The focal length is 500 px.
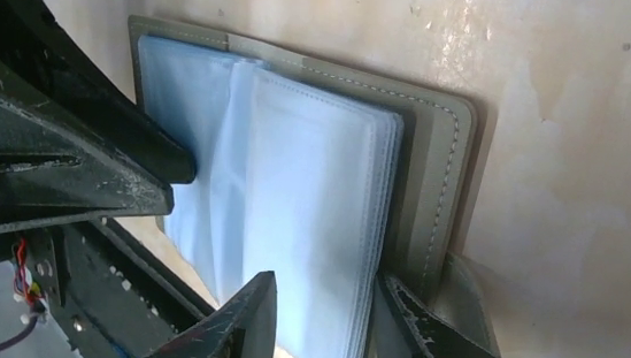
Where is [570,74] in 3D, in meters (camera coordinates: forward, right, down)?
(0.105, 0.055, -0.022)

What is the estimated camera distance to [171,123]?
21.0 cm

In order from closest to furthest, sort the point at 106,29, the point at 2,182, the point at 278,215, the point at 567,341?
the point at 567,341, the point at 278,215, the point at 2,182, the point at 106,29

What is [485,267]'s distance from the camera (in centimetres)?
12.8

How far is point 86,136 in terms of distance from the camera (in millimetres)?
177

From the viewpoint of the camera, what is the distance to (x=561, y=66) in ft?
0.347

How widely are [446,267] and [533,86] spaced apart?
0.052 m

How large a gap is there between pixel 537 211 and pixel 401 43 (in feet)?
0.184

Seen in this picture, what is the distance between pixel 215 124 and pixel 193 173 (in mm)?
30

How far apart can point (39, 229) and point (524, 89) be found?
38.4cm

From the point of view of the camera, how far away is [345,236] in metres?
0.145

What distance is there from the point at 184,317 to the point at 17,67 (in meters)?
0.148

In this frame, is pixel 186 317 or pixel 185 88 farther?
pixel 186 317

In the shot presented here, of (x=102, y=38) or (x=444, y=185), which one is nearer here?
(x=444, y=185)

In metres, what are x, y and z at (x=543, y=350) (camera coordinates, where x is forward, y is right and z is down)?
(0.120, 0.058, 0.043)

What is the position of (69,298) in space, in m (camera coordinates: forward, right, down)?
(0.387, -0.191, 0.093)

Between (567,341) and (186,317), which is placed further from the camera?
(186,317)

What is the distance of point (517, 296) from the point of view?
0.122 meters

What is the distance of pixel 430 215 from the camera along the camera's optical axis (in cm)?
13.3

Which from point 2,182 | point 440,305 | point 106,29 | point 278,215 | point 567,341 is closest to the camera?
point 567,341

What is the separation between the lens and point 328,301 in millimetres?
154

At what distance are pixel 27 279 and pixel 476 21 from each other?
46.7cm

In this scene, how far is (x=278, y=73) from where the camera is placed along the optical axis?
0.530ft
